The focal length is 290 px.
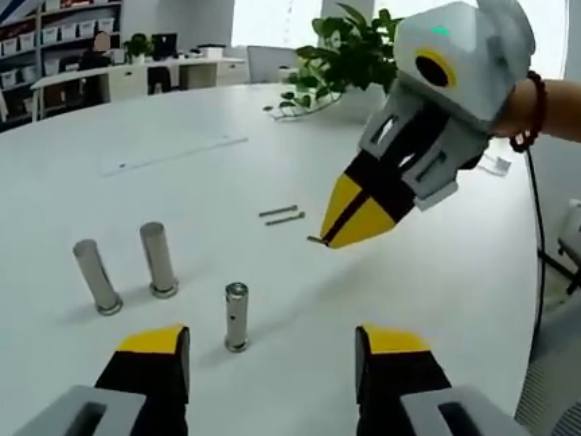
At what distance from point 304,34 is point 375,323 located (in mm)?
3566

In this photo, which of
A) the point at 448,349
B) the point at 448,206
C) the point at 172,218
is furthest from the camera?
the point at 448,206

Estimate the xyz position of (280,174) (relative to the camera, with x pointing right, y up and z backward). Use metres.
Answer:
(-0.015, 0.068, -0.440)

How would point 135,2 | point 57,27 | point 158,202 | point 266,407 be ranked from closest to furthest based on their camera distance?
point 266,407 < point 158,202 < point 57,27 < point 135,2

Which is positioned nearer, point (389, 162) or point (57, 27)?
point (389, 162)

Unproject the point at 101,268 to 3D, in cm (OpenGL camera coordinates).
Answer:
(-13.8, -3.9, -17.4)

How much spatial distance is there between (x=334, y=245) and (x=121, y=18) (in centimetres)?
573.6

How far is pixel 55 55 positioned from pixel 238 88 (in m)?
4.634

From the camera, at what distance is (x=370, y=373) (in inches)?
3.01

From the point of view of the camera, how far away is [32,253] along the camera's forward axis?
215 millimetres

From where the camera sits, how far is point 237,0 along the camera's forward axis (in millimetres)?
3546

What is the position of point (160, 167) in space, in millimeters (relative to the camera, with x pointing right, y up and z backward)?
(-205, 79, -413)

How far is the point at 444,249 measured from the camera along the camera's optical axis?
329mm

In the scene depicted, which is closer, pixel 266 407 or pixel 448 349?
pixel 266 407

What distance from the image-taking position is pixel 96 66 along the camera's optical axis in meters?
2.518

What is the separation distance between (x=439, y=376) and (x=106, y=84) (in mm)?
3142

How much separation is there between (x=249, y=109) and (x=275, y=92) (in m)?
0.384

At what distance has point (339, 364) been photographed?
192 mm

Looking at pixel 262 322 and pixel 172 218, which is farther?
pixel 172 218

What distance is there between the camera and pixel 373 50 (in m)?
0.639

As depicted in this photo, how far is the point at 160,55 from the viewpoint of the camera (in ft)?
9.769

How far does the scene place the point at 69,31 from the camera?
2.875 meters

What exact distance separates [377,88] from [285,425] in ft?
2.556
